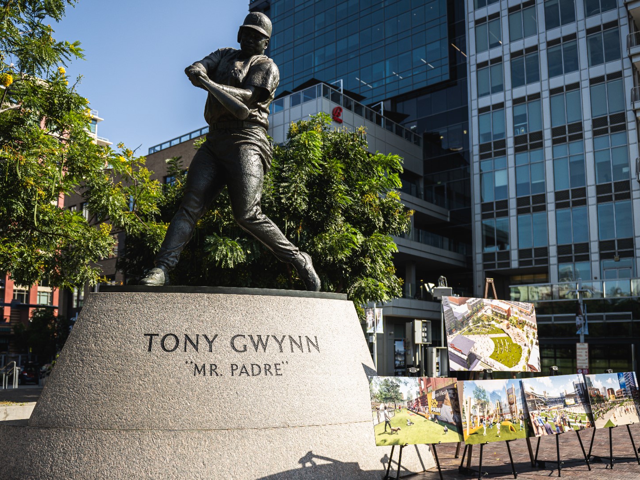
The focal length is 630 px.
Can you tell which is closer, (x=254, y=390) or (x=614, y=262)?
(x=254, y=390)

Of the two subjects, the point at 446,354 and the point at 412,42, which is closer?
the point at 446,354

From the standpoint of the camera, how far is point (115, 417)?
5927mm

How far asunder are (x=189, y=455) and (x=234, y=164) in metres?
3.34

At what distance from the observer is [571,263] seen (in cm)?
3823

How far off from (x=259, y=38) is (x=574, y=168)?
115 feet

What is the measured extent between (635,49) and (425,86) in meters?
17.2

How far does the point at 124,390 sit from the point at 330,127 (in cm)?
2047

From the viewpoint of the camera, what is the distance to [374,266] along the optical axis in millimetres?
19672

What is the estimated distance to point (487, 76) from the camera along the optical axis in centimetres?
4263

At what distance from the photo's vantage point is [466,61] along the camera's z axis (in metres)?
47.6

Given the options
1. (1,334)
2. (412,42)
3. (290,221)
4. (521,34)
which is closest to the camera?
(290,221)

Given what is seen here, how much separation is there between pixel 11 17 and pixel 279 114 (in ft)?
95.3

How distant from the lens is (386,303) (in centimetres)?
3833

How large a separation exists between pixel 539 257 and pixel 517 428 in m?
34.1

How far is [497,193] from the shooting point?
41.8m

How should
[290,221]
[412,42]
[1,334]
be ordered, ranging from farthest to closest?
[1,334] → [412,42] → [290,221]

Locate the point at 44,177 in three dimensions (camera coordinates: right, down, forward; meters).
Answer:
(-5.52, -1.26, 12.55)

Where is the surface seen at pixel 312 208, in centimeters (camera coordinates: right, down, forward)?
(-25, -98, 1973)

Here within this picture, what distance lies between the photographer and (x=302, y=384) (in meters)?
6.52

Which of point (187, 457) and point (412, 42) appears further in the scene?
point (412, 42)

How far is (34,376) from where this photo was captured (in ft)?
114

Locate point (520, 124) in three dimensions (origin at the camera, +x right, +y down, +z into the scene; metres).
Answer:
(12.94, -7.44, 41.18)
